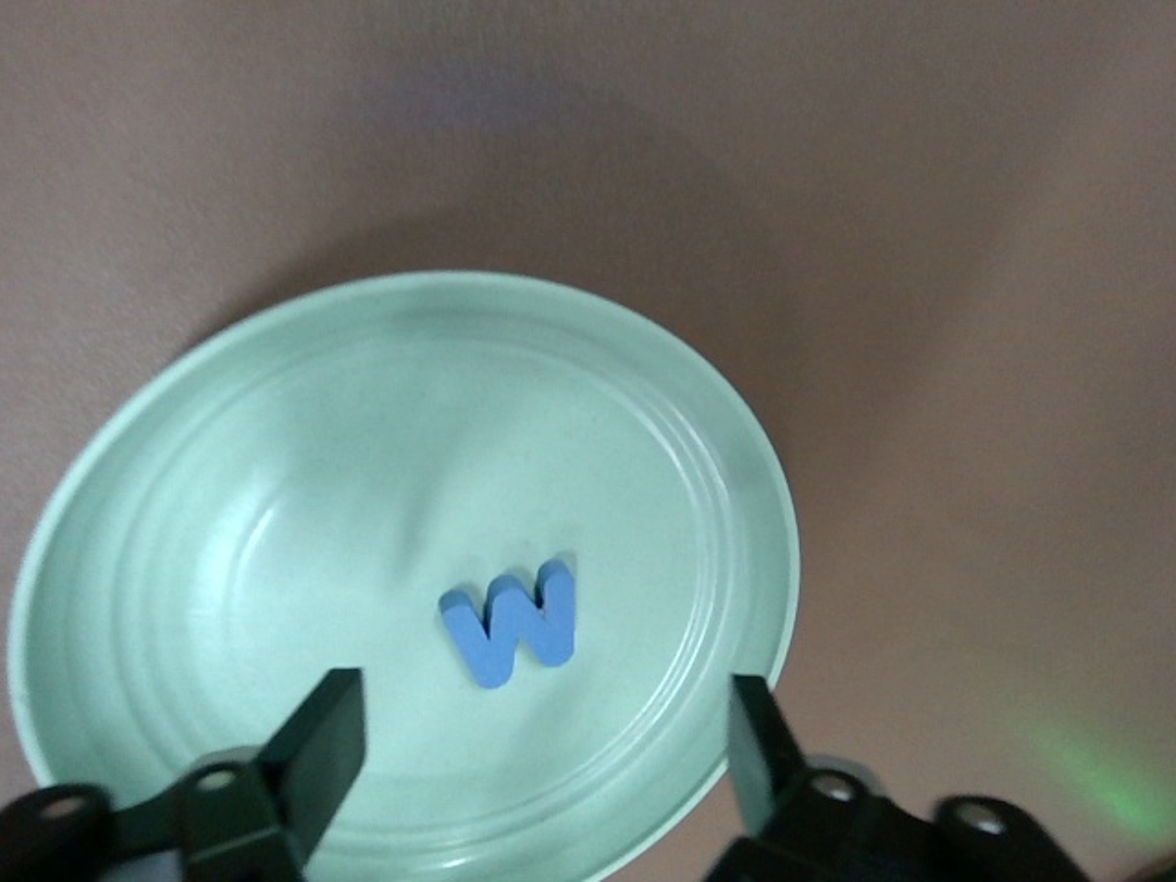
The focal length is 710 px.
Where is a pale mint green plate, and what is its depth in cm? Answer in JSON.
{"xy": [276, 478], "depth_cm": 17.8}
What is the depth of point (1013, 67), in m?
0.211
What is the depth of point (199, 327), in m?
0.166
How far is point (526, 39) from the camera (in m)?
0.169
